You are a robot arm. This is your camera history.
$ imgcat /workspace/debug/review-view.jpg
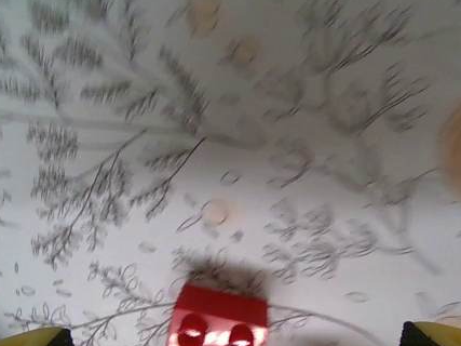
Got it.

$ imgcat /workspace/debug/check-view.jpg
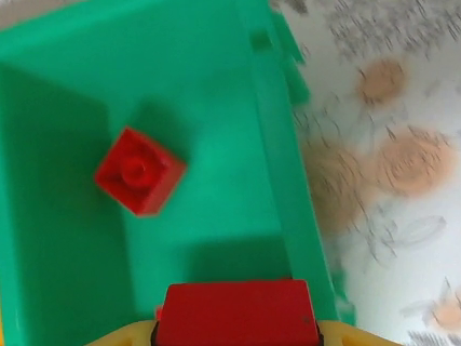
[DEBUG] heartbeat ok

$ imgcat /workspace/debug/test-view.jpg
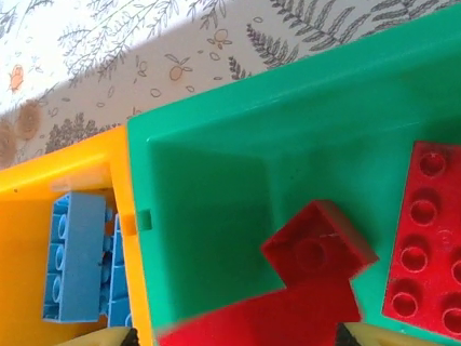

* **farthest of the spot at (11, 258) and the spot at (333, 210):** spot at (11, 258)
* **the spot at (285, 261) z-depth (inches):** 6.6
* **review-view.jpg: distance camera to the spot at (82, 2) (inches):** 5.6
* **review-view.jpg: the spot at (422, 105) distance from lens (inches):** 5.4
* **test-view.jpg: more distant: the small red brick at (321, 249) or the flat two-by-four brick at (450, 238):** small red brick
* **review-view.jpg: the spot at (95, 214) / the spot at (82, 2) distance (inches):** 2.9
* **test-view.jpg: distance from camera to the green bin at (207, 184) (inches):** 6.1
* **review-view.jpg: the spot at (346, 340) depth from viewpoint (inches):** 5.9
